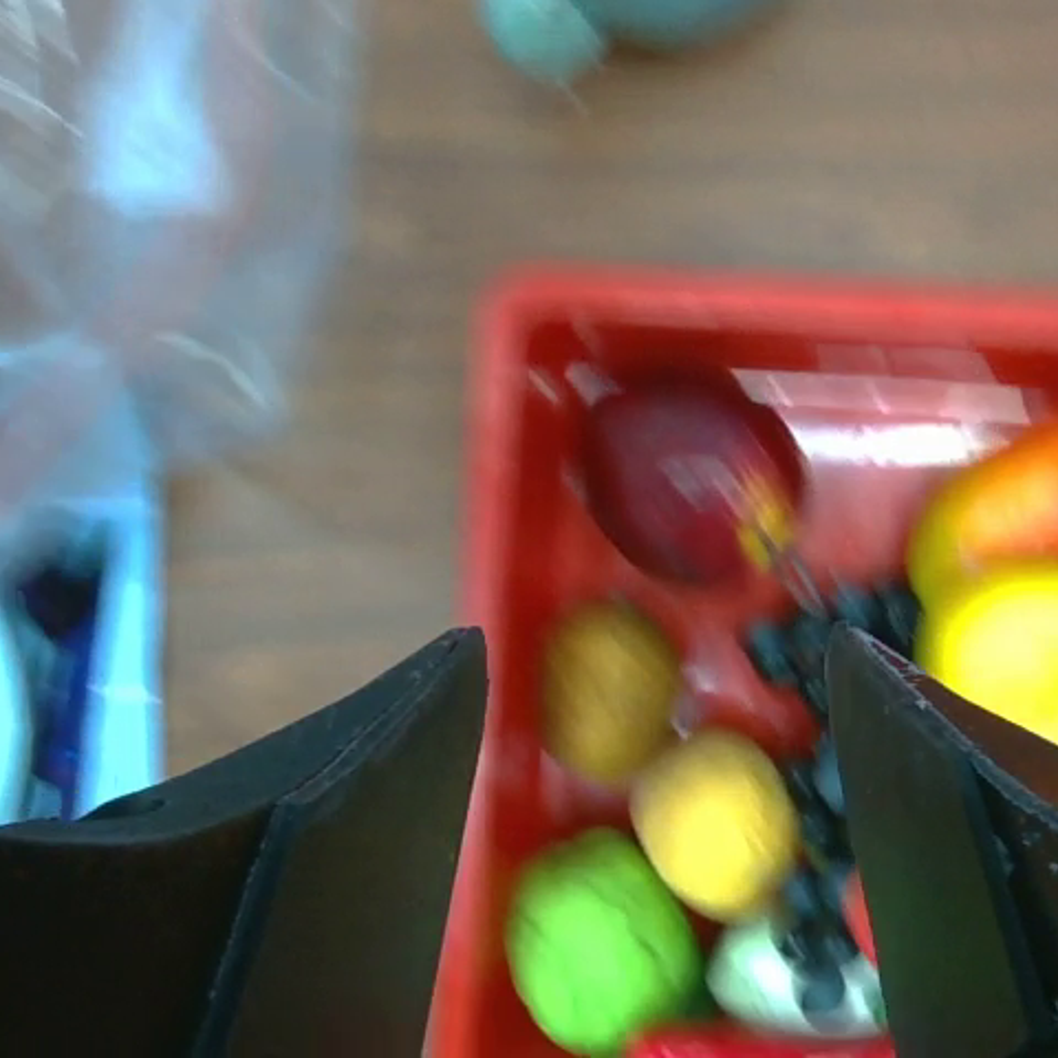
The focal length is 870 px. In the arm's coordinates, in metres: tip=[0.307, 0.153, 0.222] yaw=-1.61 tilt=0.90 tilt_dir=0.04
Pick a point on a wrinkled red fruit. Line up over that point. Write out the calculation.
Wrinkled red fruit: at (691, 463)
Going straight down, the gripper lands at: (712, 597)
Gap right in the picture ~ -0.003 m
Gap up in the picture ~ 0.046 m
Picture right, in the arm's axes = (cos(yaw), sin(yaw)) = (cos(-1.61), sin(-1.61)) = (-0.039, -0.999)
Picture up, in the arm's axes = (-sin(yaw), cos(yaw)) = (0.999, -0.039)
Move = gap right * picture right + gap up * picture up = -0.003 * (-0.039, -0.999) + 0.046 * (0.999, -0.039) = (0.046, 0.001) m
Target = tip + move = (0.307, 0.153) + (0.046, 0.001) = (0.353, 0.154) m
Length of the move = sqrt(0.046**2 + 0.001**2) = 0.046 m
Lined up already (within 0.02 m)? 0.046 >= 0.02, so no
